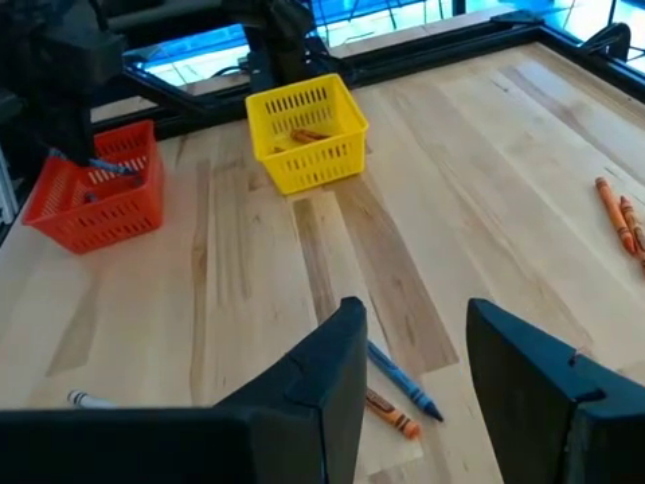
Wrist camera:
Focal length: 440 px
To get the orange-red crayon at (644,249) out of the picture by the longest sideways route, do I slide it left or right? Return JSON.
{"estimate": "left"}
Which way would you flick the blue-grey crayon at (378,356), right or left from the camera's view, to shrink its gap to the orange-red crayon at (644,249)? Return JSON.
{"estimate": "right"}
Using the usual image convention with the origin at the top-left corner, which has a smaller row index: the blue-grey crayon at (378,356) or the orange-red crayon at (644,249)? Return JSON.
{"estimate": "the orange-red crayon"}
If a scanner read this picture from top to bottom, which of the blue-grey crayon at (378,356) or the orange-red crayon at (644,249) would get scanned first? Return JSON.
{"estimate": "the orange-red crayon"}
